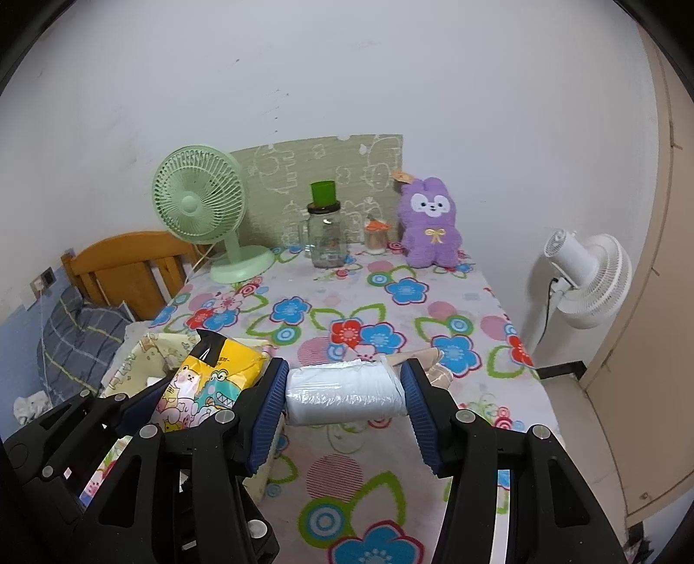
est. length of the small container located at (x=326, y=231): 0.187 meters
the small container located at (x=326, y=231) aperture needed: 0.073 meters
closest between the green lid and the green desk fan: The green desk fan
